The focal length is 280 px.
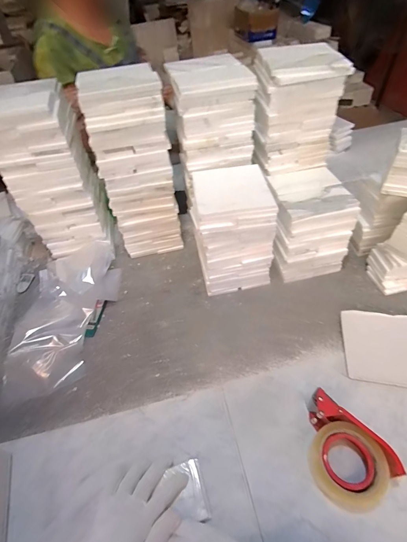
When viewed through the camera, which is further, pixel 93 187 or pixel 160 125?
pixel 93 187

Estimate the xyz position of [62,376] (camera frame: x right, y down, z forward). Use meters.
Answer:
(-0.288, 0.216, 0.579)

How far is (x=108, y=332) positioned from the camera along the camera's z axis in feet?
2.134

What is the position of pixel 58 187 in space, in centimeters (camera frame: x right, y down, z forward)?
(-31.9, -18.5, 62.2)

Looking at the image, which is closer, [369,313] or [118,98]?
[118,98]

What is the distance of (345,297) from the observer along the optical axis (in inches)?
26.38

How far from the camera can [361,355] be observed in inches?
21.93

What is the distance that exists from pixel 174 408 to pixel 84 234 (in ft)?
1.548

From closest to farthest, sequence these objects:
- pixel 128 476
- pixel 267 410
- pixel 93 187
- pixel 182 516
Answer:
pixel 182 516
pixel 128 476
pixel 267 410
pixel 93 187

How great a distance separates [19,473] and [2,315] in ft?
1.155

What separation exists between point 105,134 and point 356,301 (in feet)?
2.143

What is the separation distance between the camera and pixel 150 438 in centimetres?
48.9

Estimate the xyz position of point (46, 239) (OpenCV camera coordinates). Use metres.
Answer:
(-0.396, -0.080, 0.713)

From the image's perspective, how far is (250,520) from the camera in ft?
1.345

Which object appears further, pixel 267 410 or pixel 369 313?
pixel 369 313

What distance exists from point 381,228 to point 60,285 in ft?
2.604

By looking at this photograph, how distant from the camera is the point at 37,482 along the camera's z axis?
1.522 feet

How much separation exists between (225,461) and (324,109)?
707mm

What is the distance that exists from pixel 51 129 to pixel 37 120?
26 mm

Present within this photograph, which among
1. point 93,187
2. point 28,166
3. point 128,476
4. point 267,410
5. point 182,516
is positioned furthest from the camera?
point 93,187

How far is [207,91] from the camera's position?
1.789 feet

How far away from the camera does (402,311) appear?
0.632m

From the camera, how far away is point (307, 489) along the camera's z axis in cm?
42.4
